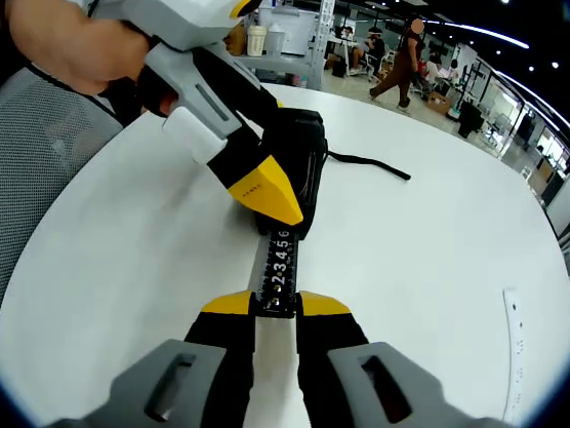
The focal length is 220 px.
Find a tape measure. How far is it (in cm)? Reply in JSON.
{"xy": [276, 295], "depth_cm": 11.6}
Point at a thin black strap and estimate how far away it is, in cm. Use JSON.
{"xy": [351, 159], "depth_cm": 26.1}
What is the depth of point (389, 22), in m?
3.693
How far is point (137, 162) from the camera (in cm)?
22.4
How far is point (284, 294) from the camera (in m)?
0.117
